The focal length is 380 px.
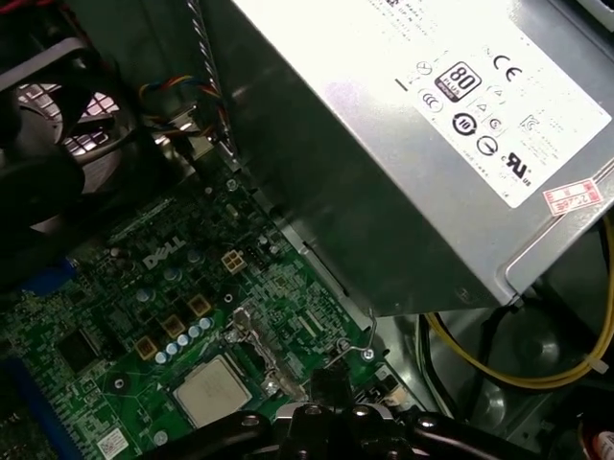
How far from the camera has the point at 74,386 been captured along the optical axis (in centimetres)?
20.8

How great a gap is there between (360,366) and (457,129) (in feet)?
0.522

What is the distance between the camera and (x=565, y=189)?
98 mm

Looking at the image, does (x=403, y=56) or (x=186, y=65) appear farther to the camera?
(x=186, y=65)

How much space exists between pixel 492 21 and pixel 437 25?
0.017 metres

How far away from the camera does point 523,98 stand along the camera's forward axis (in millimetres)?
104

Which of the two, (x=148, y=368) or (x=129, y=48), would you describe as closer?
(x=129, y=48)

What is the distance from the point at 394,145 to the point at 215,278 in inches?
6.24

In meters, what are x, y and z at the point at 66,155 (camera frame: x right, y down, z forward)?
(-0.086, -0.028, 0.135)

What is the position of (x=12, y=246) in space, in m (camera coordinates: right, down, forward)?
(-0.124, 0.005, 0.158)

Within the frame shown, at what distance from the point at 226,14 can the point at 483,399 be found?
0.243 meters

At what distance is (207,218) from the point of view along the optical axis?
0.776 feet

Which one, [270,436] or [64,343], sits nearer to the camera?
[270,436]

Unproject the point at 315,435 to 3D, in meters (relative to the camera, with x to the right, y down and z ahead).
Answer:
(0.002, 0.049, 0.092)

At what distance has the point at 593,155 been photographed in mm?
101

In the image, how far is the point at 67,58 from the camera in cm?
9.9

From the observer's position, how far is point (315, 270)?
23.7 cm

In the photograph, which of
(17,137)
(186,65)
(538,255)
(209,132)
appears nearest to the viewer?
(538,255)

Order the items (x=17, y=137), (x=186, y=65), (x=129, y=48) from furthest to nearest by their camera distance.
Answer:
(x=186, y=65) → (x=129, y=48) → (x=17, y=137)

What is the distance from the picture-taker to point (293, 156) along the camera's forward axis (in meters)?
0.152

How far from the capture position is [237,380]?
210 mm

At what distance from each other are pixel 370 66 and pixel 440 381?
19.8 centimetres
